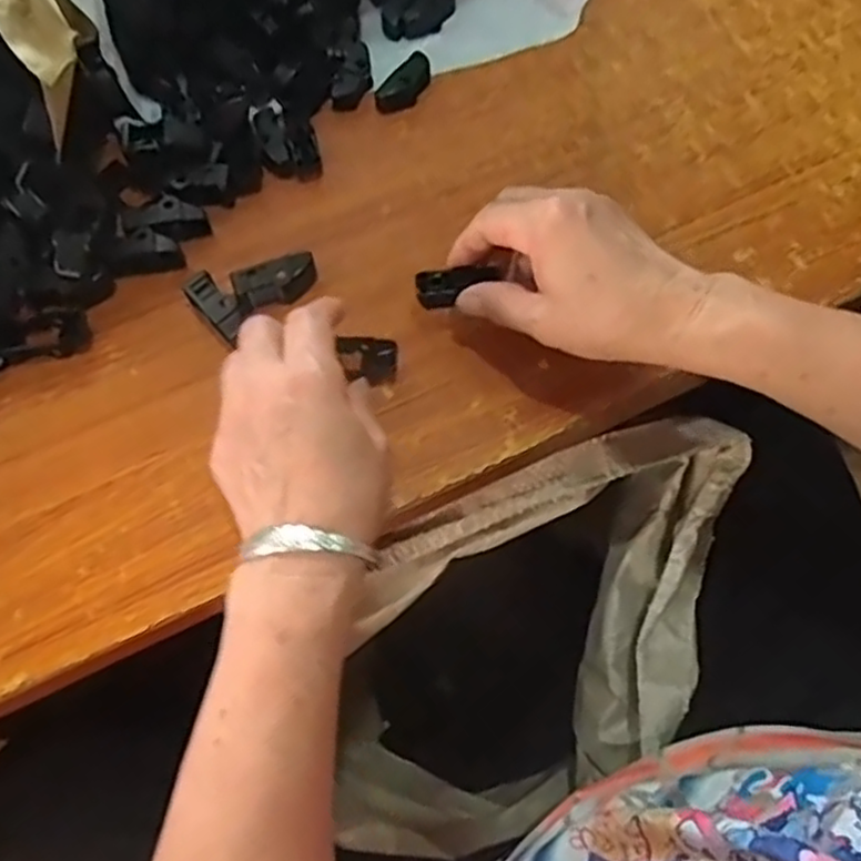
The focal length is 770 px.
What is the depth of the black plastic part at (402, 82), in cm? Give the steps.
Edge pixels: (379, 111), (429, 61)
Physical size ≈ 4.8 cm
Size in pixels = √((429 - 379)² + (111 - 61)²) = 71 px
Distance = focal length · physical size / size in pixels = 770 · 4.8 / 71 = 52.1 cm
